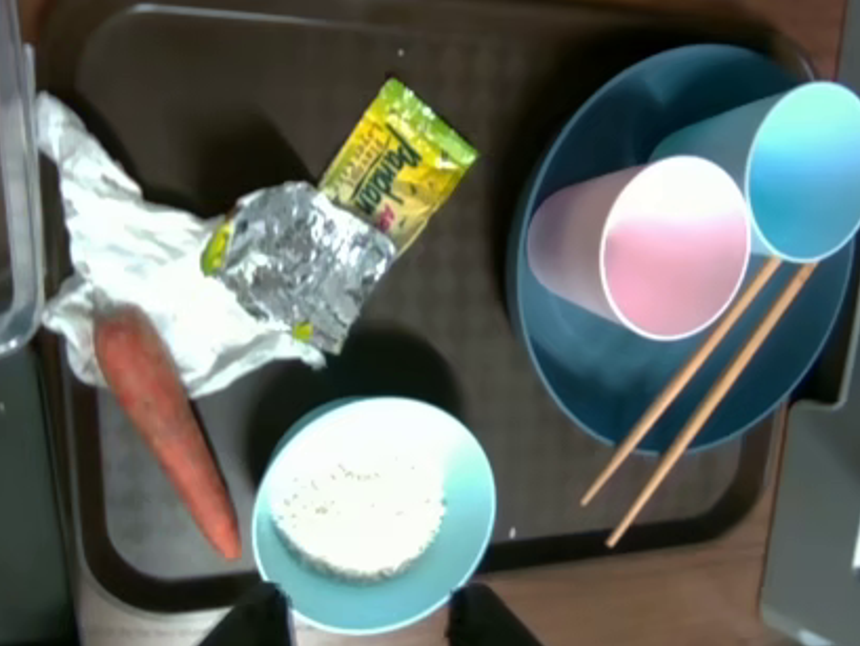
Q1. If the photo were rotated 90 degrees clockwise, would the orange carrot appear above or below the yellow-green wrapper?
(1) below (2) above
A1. (2) above

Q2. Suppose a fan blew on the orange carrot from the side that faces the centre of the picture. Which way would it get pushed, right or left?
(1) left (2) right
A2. (1) left

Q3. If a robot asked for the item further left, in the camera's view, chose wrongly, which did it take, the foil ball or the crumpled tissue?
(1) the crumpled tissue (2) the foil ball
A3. (2) the foil ball

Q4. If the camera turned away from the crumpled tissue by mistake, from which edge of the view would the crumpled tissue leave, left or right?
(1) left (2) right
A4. (1) left

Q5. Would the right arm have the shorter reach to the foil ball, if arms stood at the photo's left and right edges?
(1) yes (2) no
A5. (2) no

